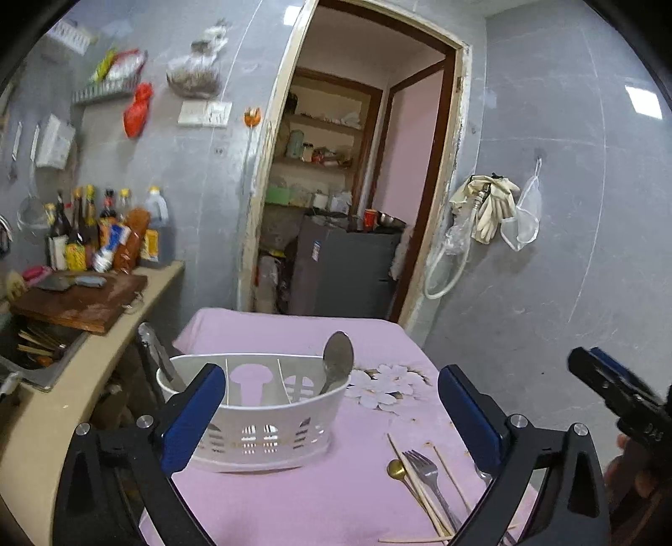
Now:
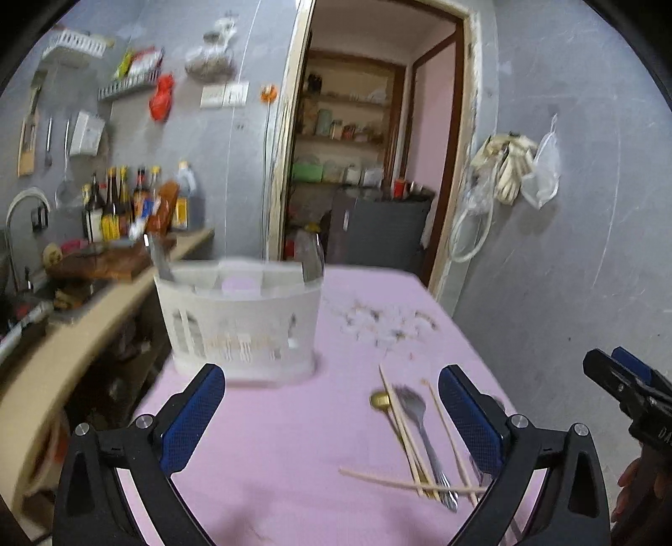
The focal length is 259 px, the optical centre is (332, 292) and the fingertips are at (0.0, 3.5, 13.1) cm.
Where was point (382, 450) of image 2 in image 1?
[408, 515]
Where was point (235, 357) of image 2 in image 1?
[258, 451]
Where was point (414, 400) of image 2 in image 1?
[426, 465]
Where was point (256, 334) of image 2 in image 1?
[283, 433]
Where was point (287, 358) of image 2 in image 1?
[310, 446]
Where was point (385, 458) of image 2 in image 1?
[412, 523]
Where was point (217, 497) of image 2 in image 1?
out of view
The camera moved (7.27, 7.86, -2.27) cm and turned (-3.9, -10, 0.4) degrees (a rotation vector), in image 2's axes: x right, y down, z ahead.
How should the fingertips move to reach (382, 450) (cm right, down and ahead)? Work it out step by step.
Same point in image 1: (408, 515)
Lens distortion: too large to triangulate
Estimated depth ≈ 22.4 cm
Right of the camera ≈ 5.1 cm
Down from the camera ≈ 16.1 cm
Offset = (right, down, depth) - fingertips = (5.1, 16.1, 22.4) - (0.0, 3.5, 13.1) = (5.1, 12.6, 9.3) cm
Is that point where the fingertips would close? no
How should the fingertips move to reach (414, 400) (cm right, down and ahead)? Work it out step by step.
Same point in image 1: (426, 465)
Lens distortion: too large to triangulate
Estimated depth ≈ 27.7 cm
Right of the camera ≈ 9.7 cm
Down from the camera ≈ 12.7 cm
Offset = (right, down, depth) - fingertips = (9.7, 12.7, 27.7) - (0.0, 3.5, 13.1) = (9.7, 9.2, 14.6) cm
Is that point where the fingertips would close? no
